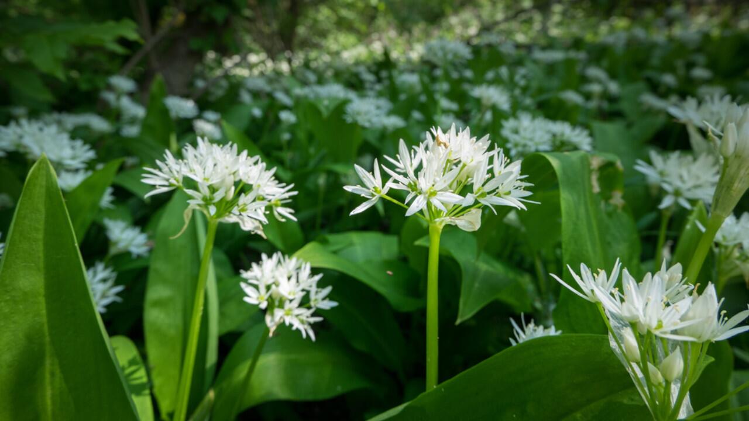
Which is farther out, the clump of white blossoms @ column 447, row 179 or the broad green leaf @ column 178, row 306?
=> broad green leaf
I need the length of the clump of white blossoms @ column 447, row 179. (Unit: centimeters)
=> 4.5
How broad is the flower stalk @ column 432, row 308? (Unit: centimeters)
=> 0.3
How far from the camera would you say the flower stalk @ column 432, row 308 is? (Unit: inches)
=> 6.4
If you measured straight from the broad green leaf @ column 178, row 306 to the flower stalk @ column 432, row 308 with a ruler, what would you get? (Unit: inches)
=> 4.0
